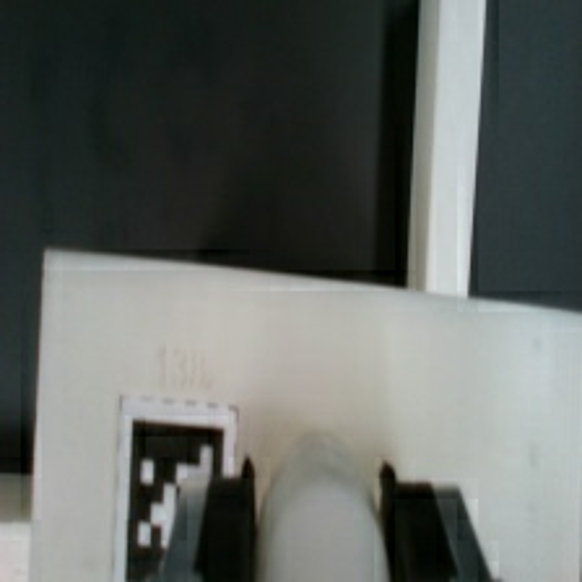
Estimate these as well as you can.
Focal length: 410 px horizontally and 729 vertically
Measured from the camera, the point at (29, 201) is 21.4 cm away.
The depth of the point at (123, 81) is 20.8 cm.
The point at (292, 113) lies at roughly 21.1 cm from the camera.
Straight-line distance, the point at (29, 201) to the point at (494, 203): 24.4 cm.
